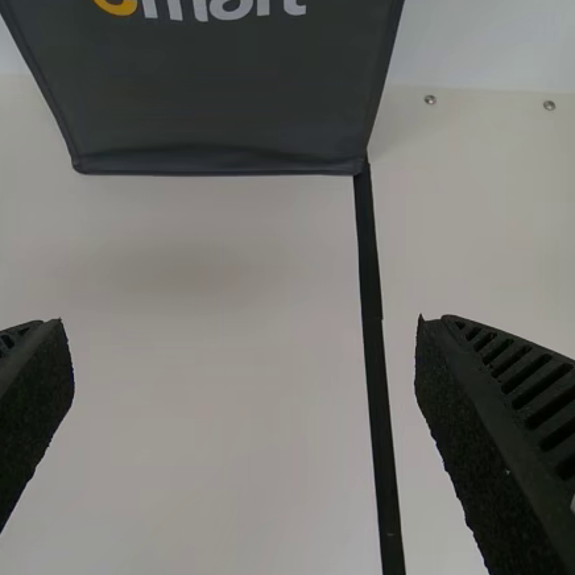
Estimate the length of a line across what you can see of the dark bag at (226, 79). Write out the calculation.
True size ~ 29.1 cm
Edge pixels: (34, 79), (385, 79)
Size in the image = 385 - 34 = 351 px
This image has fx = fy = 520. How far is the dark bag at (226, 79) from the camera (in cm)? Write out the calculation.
Distance = focal length * true size / size in the image = 520 * 29.1 / 351 = 43.1 cm
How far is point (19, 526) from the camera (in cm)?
38.6
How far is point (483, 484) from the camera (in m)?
0.081
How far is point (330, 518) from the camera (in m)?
0.398
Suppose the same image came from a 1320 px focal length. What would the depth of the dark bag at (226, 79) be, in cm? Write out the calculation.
Distance = focal length * true size / size in the image = 1320 * 29.1 / 351 = 109.4 cm
